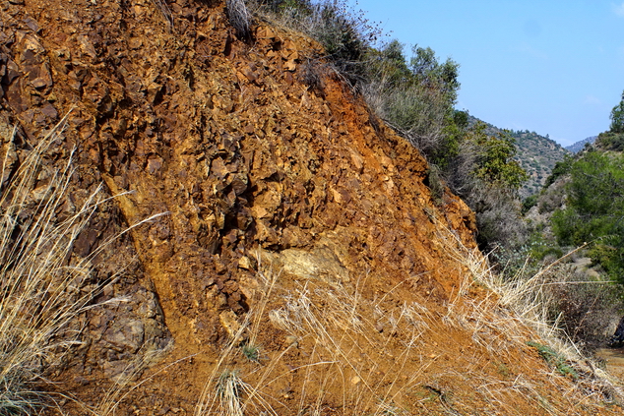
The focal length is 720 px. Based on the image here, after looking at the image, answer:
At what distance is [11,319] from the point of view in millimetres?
3922

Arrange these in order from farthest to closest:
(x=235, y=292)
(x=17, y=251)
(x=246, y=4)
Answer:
(x=246, y=4) > (x=235, y=292) > (x=17, y=251)

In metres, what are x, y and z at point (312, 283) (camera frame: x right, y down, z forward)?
(0.04, 0.61, 5.88)

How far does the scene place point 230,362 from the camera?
15.7 ft

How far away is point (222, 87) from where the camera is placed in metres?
6.58

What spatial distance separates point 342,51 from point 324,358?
17.1 feet

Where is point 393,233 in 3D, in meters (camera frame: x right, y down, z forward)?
(0.80, 0.25, 6.84)

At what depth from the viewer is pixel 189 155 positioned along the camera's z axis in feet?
18.8

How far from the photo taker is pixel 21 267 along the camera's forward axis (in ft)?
13.3

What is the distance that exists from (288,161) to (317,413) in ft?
8.53

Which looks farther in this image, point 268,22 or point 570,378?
point 268,22

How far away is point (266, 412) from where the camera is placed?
4527mm

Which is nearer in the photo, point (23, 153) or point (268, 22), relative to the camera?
point (23, 153)

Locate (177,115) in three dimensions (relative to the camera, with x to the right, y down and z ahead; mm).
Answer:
(-991, -722, 5929)

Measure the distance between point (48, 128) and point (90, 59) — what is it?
810 millimetres

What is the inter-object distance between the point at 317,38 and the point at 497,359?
15.1 ft

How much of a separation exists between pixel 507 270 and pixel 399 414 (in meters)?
5.88

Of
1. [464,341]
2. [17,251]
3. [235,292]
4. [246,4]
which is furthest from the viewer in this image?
[246,4]

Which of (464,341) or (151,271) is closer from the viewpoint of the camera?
(151,271)

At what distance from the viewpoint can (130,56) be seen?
5.93m

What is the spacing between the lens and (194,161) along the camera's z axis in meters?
5.75

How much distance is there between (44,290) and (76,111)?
151 cm

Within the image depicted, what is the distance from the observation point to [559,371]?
21.4ft
